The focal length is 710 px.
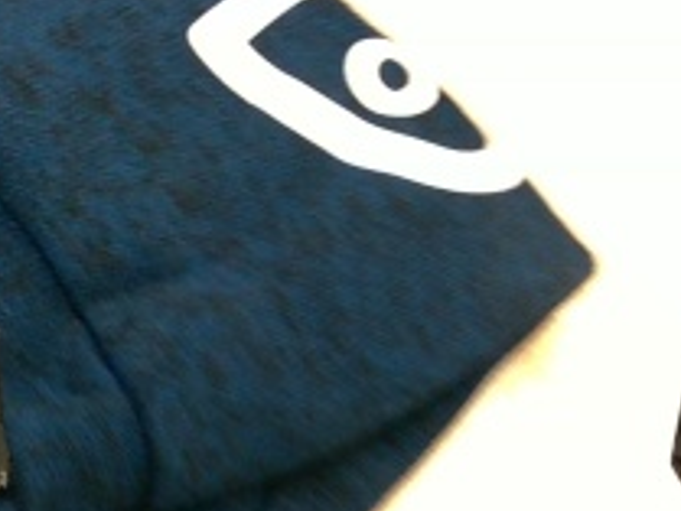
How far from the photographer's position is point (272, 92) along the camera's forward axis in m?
0.169

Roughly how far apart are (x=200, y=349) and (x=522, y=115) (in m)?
0.130

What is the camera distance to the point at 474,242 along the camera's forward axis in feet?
0.570

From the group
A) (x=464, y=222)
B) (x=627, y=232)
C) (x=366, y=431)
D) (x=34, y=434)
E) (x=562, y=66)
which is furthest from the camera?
(x=562, y=66)

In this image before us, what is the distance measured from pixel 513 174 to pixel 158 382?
0.343 ft

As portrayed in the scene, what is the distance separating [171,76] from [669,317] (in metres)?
0.139

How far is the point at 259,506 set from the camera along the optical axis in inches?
5.69

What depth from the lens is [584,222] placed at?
0.666ft

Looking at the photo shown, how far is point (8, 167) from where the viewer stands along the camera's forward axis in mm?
143

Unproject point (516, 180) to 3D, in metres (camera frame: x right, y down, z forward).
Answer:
(0.044, -0.019, 0.186)

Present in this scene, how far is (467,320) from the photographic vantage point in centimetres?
16.8

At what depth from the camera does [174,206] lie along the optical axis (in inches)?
5.91

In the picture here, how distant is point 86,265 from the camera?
140 mm

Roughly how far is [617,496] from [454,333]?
0.052 meters

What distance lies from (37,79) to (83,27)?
0.019 metres

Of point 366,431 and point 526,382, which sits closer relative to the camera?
point 366,431

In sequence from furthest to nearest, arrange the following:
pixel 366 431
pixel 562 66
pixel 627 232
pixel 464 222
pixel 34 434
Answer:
pixel 562 66, pixel 627 232, pixel 464 222, pixel 366 431, pixel 34 434

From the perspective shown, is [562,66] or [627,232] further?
[562,66]

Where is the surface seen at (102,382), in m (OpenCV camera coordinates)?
(-0.047, 0.025, 0.134)

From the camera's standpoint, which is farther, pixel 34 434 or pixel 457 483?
pixel 457 483

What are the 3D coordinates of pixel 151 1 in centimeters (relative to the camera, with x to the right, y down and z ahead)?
(-4.6, -6.2, 17.2)

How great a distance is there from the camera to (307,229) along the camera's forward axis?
159mm
